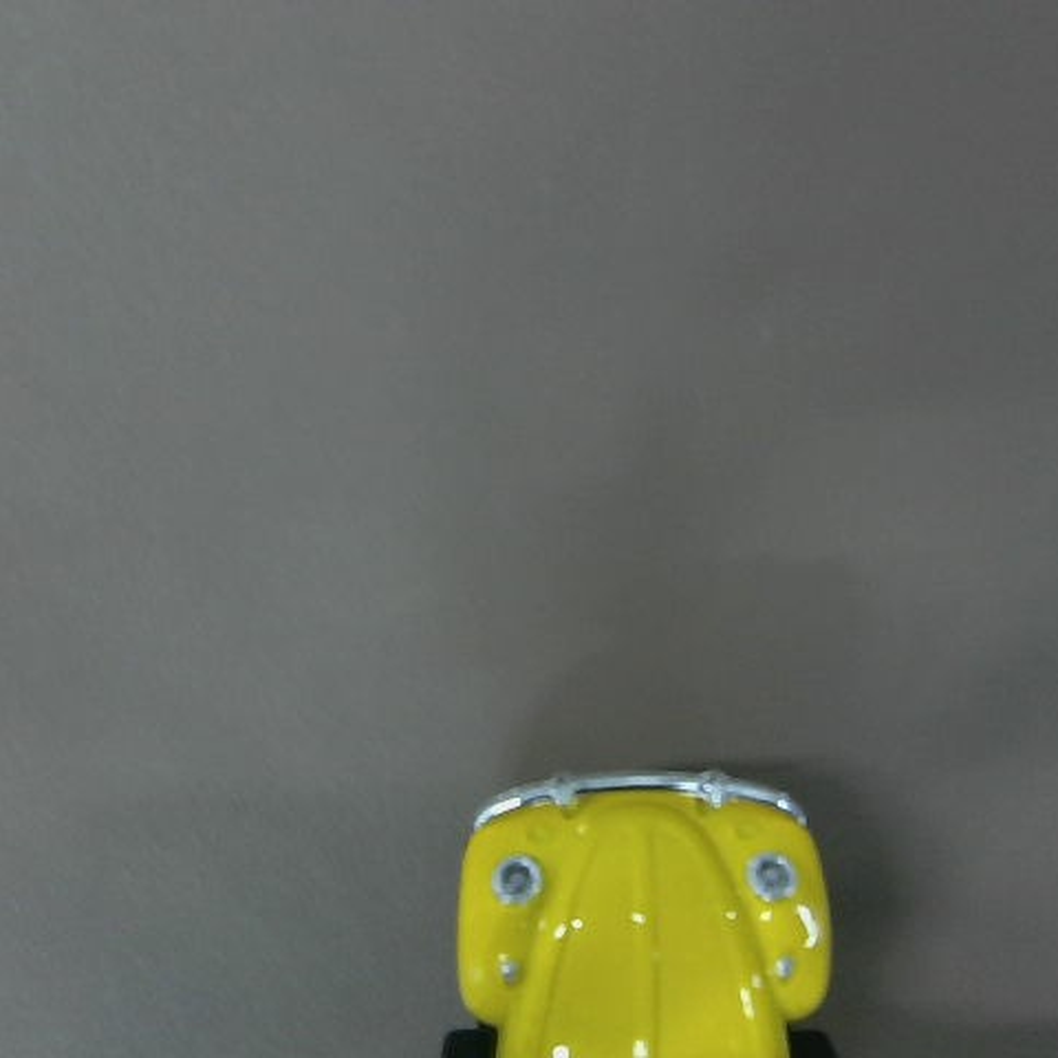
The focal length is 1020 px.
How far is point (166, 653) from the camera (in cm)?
15.5
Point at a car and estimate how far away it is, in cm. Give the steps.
Location: (646, 915)
Edge pixels: (459, 914), (829, 914)
Apparent span = 829 − 459 = 370 px
True span ≈ 4.7 cm
Depth = focal length × true span ÷ apparent span = 1020 × 4.7 ÷ 370 = 13.0 cm
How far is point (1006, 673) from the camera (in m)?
0.161
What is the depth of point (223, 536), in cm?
15.1
